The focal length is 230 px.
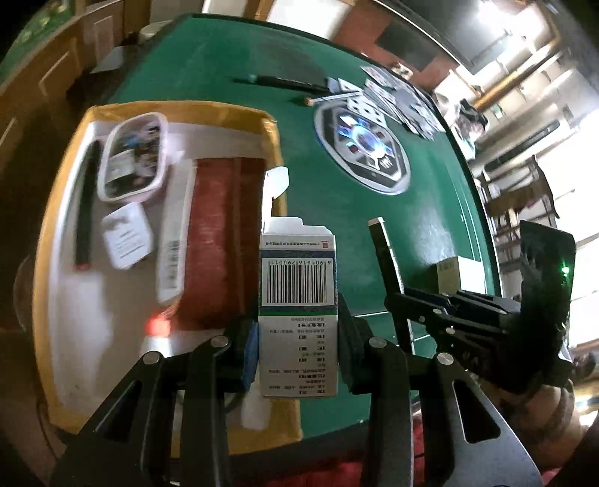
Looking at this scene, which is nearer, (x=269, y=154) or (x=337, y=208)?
(x=269, y=154)

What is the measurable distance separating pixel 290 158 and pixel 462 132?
86.71 inches

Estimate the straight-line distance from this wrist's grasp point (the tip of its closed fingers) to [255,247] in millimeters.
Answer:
76

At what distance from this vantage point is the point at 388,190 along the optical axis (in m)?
0.320

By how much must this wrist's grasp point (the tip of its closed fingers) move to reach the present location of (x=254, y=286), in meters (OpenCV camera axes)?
(-0.034, -0.002, 0.051)

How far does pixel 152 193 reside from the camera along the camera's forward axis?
6.61 inches

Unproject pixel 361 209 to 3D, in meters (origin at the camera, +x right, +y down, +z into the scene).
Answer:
(0.082, -0.045, 0.287)

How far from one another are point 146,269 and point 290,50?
19.72 inches

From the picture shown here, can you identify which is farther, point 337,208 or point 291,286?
point 337,208

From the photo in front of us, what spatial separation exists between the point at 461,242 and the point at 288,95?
1.366ft

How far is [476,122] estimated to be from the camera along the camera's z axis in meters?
1.392

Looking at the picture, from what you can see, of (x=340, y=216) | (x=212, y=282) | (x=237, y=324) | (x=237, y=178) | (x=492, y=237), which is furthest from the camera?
(x=492, y=237)

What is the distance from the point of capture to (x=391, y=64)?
1315mm

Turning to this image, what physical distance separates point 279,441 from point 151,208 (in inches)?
8.71

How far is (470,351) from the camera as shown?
99 mm

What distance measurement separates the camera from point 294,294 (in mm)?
94

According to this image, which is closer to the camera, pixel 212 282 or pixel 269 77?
pixel 212 282

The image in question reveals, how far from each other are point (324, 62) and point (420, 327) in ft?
1.796

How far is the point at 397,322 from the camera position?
0.605 feet

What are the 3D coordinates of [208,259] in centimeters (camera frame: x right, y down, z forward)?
(-6.9, 1.1, 17.2)

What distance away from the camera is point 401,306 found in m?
0.175

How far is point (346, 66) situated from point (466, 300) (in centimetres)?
56.0

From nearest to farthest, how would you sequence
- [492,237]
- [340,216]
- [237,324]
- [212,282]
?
[237,324] → [212,282] → [340,216] → [492,237]

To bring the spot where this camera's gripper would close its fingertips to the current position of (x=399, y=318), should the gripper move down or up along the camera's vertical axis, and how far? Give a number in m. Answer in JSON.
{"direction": "down", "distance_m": 0.029}

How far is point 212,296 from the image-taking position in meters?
0.167

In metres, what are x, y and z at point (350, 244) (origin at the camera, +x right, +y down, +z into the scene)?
(0.063, -0.001, 0.264)

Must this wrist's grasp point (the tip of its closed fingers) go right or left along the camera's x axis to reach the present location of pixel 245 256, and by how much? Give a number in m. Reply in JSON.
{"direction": "left", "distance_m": 0.042}
